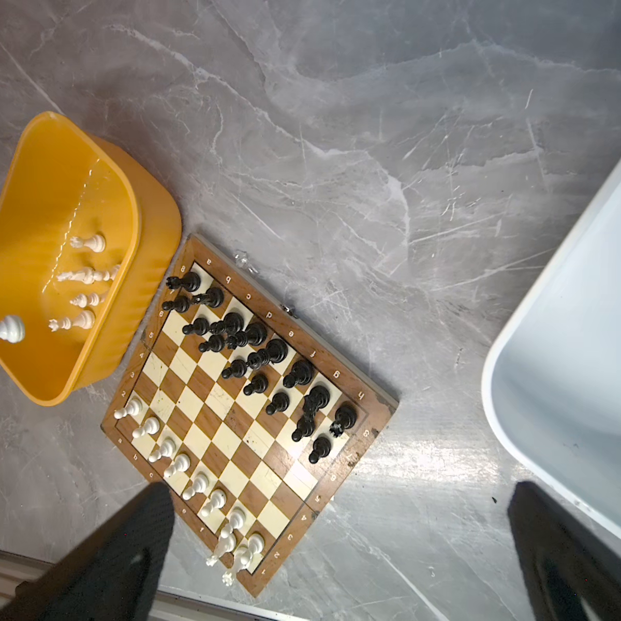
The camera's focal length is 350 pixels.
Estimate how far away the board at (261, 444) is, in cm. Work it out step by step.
Actual span ≈ 23.7 cm
Edge pixels: (140, 341), (328, 501)
Apparent span = √((328 − 140)² + (501 − 341)²) = 247 px
Depth = focal length × actual span ÷ apparent span = 350 × 23.7 ÷ 247 = 33.6 cm
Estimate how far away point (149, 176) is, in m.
0.33
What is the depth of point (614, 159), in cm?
22.8
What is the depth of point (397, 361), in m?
0.29
